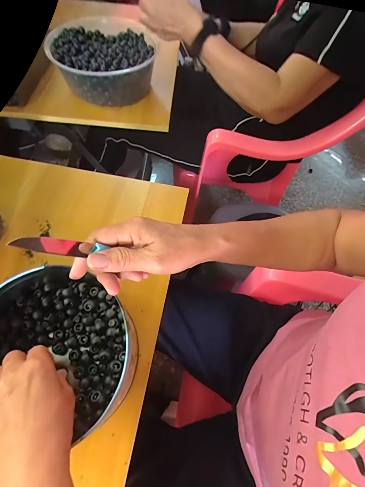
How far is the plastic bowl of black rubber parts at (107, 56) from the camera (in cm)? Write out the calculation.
Endpoints: (44, 51), (156, 51)
Actual size ≈ 26.4 cm
Size in pixels = 156 - 44 = 112 px
Focal length ≈ 260 px
Depth = focal length × actual size / size in pixels = 260 × 26.4 / 112 = 61.3 cm
